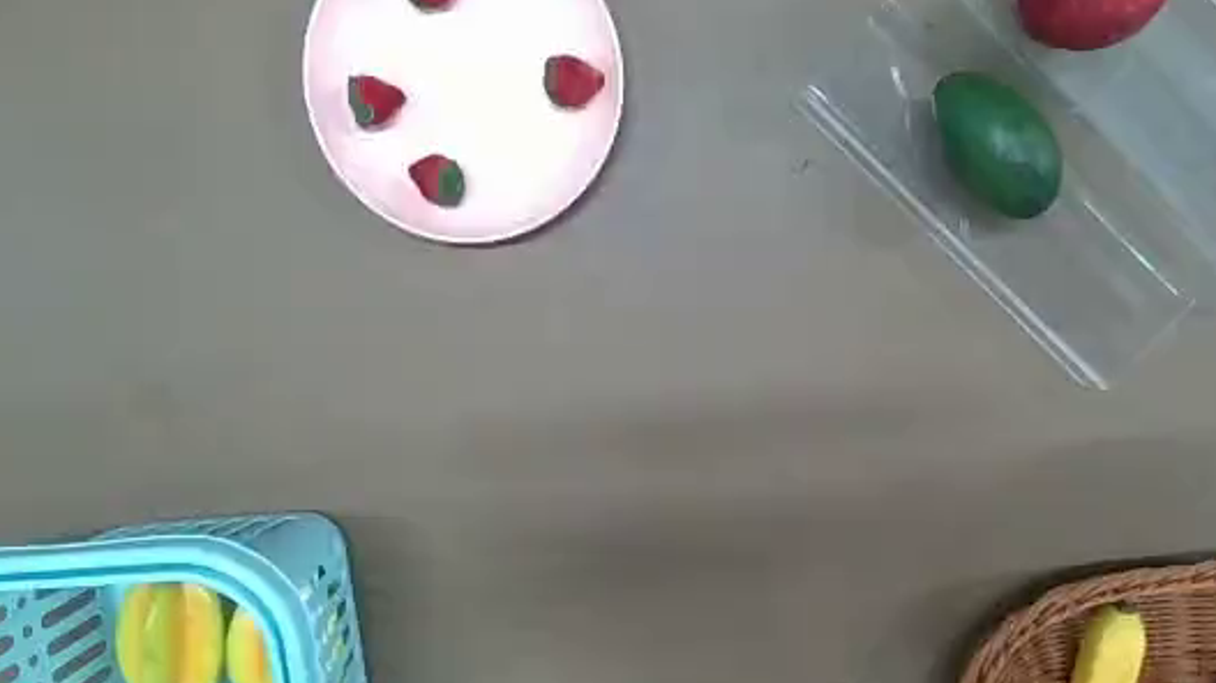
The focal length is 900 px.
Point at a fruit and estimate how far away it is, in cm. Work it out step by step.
Location: (1000, 151)
Edges: (936, 85), (1054, 202)
Size in pixels = √((1054 − 936)² + (202 − 85)²) = 166 px
Physical size ≈ 9.7 cm
Distance = focal length × physical size / size in pixels = 900 × 9.7 / 166 = 52.6 cm
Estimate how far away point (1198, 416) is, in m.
0.63
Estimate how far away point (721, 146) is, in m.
0.58
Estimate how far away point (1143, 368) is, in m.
0.62
